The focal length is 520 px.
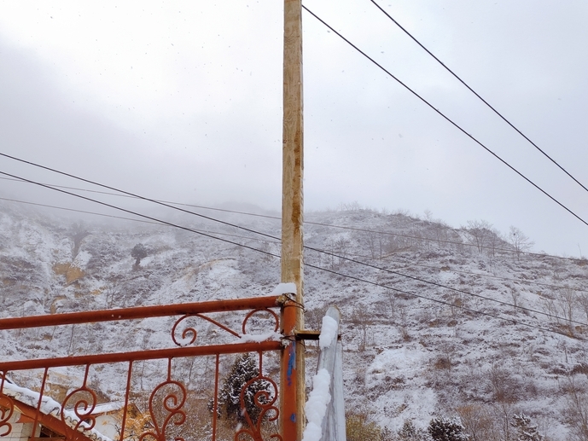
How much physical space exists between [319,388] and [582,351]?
45408 millimetres

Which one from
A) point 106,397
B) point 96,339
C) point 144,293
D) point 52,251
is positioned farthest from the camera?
point 52,251

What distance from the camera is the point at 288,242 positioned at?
2983mm

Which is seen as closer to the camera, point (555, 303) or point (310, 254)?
point (555, 303)

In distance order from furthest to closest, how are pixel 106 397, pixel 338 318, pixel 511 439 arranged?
pixel 106 397
pixel 511 439
pixel 338 318

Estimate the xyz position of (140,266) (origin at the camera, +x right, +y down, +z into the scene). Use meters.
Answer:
(-19.54, 5.92, 66.56)

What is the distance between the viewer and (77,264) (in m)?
67.5

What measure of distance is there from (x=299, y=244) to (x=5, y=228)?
7900 cm

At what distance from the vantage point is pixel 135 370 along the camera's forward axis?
127 feet

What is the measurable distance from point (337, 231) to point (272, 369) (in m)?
36.1

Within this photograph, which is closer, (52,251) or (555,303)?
(555,303)

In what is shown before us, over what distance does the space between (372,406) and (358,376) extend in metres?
4.18

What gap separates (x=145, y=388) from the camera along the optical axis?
37.4 meters

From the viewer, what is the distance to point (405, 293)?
49780 millimetres

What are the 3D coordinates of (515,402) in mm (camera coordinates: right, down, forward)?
(14723, 12072, 33933)

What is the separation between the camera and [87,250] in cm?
7210

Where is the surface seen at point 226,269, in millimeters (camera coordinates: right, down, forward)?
(-7964, 5807, 61715)

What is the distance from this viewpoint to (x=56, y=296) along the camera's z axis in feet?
195

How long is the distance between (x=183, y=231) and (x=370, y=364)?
4515cm

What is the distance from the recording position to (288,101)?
356cm

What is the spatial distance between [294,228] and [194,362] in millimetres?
38531

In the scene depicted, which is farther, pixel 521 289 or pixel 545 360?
pixel 521 289

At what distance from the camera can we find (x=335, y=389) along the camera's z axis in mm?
2367
